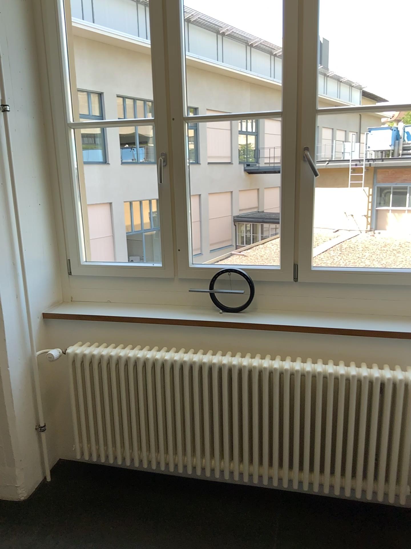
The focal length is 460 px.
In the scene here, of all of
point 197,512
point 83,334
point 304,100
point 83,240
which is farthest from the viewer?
point 83,240

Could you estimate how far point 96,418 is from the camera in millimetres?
2279

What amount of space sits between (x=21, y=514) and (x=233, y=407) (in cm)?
114

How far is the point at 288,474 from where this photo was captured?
2.09 metres

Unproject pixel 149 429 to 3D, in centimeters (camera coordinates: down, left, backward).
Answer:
(78, 27, -222)

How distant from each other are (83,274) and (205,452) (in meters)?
1.13

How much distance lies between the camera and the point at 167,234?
229 centimetres

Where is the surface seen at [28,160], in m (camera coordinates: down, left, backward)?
(-0.51, 0.84, -2.18)

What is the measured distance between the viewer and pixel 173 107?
215 cm

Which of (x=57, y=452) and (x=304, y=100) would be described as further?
(x=57, y=452)

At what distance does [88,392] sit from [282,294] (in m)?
1.08

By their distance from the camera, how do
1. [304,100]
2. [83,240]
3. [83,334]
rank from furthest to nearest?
1. [83,240]
2. [83,334]
3. [304,100]

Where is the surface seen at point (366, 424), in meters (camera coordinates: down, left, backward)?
(0.67, -0.69, -1.94)

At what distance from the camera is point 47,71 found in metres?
2.35

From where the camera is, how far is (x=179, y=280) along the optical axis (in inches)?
94.1

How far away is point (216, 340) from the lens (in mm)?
2182

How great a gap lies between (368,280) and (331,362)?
440mm

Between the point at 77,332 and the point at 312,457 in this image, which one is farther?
the point at 77,332

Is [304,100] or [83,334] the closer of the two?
[304,100]

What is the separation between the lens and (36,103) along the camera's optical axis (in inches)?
90.6

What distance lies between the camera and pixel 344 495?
2068 millimetres

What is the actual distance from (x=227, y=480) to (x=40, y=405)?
1036 millimetres

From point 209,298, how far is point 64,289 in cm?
82
